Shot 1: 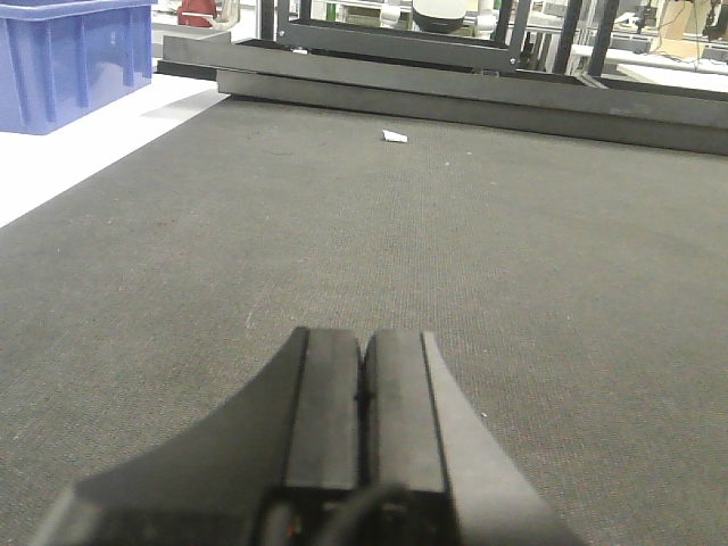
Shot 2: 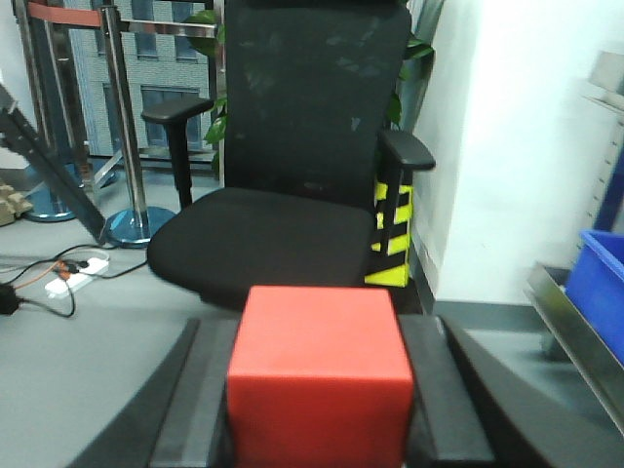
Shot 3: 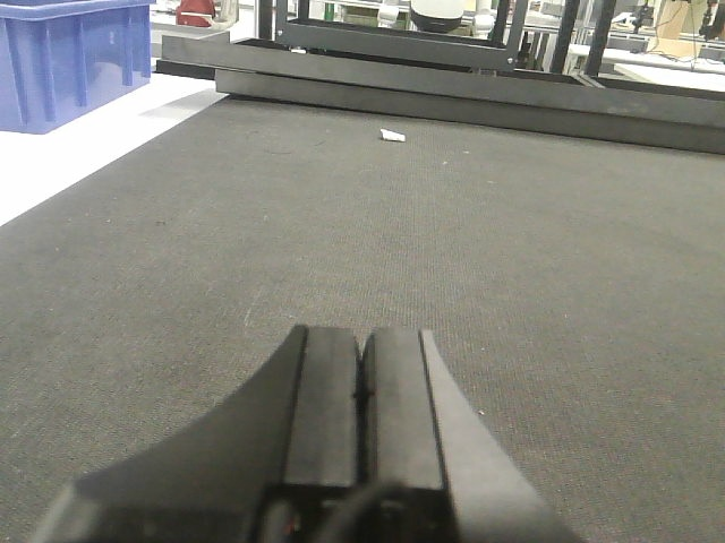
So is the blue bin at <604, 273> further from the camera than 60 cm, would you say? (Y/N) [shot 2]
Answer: Y
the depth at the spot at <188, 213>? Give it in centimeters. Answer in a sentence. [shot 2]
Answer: The distance from the camera to the spot at <188, 213> comes out to 118.2 cm.
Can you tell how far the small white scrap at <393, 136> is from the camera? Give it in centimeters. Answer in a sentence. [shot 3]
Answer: The small white scrap at <393, 136> appears at a camera distance of 81.1 cm.
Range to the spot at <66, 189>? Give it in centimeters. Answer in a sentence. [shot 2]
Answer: The distance between the lens and the spot at <66, 189> is 155.7 cm.
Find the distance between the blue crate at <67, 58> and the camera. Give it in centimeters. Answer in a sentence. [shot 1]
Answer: As far as I can tell, the blue crate at <67, 58> is 78.2 cm from the camera.
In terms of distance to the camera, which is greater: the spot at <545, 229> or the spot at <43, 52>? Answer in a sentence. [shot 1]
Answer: Ranking the spot at <545, 229> and the spot at <43, 52> by depth, the farther comes out as the spot at <43, 52>.
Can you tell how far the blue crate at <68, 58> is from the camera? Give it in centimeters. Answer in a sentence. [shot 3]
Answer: Relative to the camera, the blue crate at <68, 58> sits at a depth of 78.5 cm.
